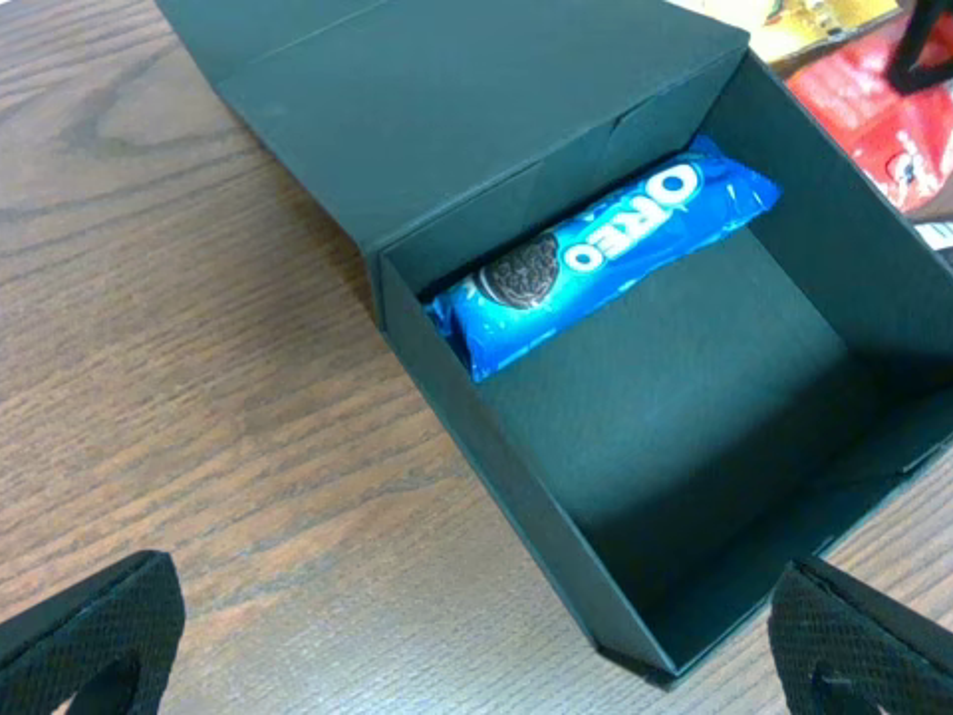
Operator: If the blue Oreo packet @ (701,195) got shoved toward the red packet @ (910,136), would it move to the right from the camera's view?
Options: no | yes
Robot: yes
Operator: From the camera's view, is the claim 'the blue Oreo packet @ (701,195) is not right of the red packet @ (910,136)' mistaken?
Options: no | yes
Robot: no
